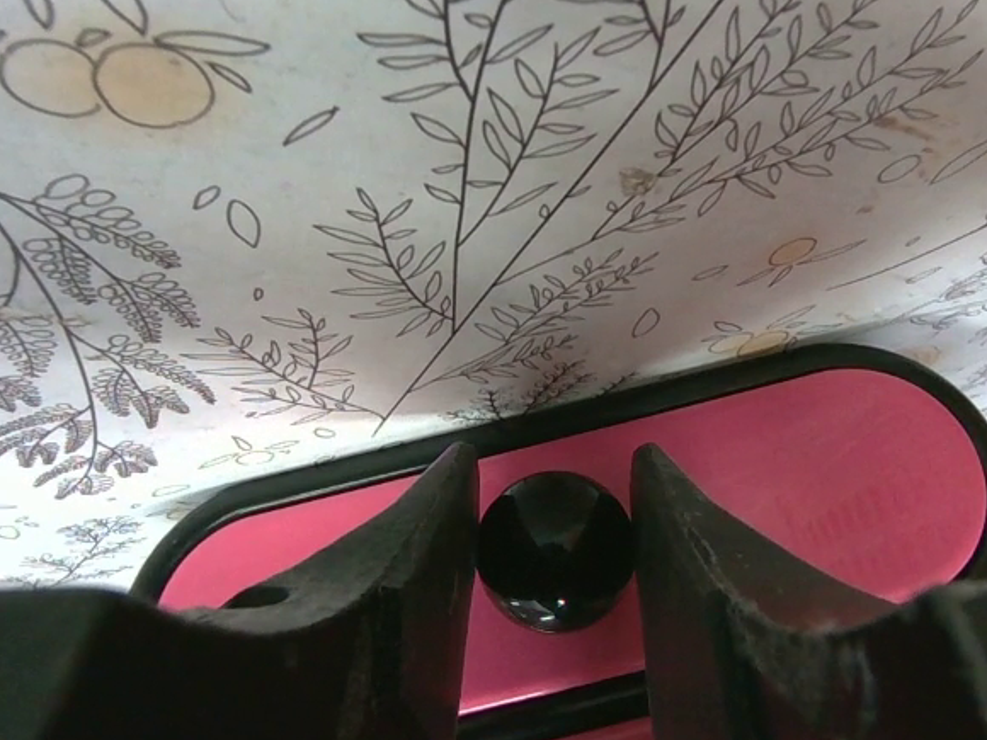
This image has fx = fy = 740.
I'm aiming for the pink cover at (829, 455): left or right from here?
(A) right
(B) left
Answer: (A)
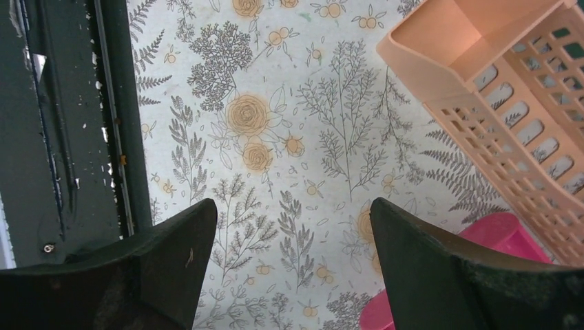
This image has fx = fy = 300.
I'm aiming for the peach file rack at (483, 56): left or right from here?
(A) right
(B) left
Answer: (A)
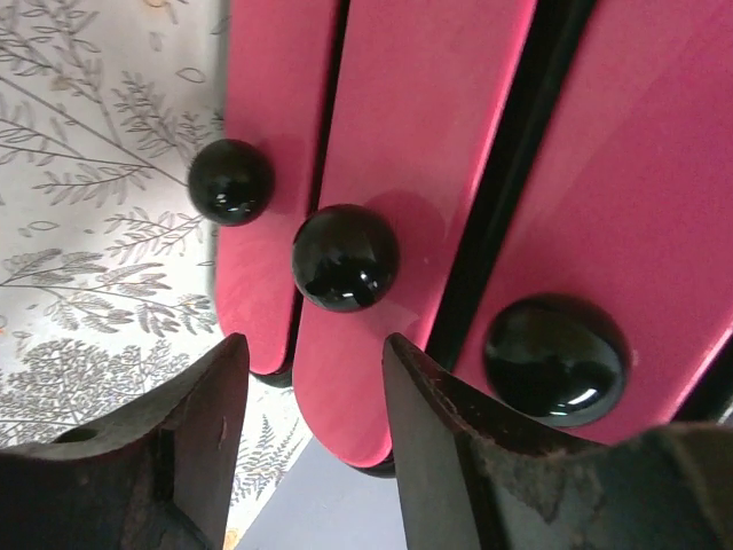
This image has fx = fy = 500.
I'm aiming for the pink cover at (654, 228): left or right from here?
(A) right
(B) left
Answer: (A)
